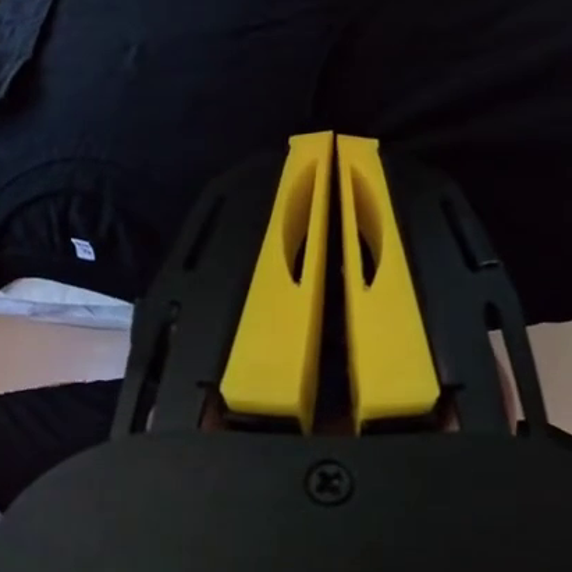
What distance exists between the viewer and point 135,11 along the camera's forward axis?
0.608 feet

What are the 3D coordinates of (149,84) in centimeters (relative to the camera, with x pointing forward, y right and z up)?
(17.1, -7.2, 9.7)

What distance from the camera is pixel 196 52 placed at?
166 mm

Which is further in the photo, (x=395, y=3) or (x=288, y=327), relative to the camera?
(x=395, y=3)

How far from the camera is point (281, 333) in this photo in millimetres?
73

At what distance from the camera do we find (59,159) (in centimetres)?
18.2

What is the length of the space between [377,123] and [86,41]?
0.622ft

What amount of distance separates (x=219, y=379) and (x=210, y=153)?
12.0cm

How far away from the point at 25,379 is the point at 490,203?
0.963 metres

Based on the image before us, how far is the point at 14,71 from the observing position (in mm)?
191

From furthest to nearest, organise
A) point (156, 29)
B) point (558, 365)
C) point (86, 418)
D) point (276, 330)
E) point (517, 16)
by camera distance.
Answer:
point (558, 365), point (86, 418), point (156, 29), point (517, 16), point (276, 330)

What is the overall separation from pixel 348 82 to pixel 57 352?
2.784ft

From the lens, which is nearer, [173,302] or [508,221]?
[173,302]

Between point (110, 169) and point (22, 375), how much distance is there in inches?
33.08

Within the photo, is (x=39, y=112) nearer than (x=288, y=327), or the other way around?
(x=288, y=327)

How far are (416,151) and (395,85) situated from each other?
0.093 feet

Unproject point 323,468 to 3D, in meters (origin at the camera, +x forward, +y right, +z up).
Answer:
(0.054, 0.005, -0.027)

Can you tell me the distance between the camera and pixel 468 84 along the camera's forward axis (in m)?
0.125

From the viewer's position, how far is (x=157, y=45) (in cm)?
17.4

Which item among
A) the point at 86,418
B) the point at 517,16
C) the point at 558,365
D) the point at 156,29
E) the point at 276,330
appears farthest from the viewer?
the point at 558,365

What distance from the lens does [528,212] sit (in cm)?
13.3

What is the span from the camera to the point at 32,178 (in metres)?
0.187

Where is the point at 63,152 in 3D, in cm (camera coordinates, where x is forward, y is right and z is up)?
(18.2, -12.1, 6.4)
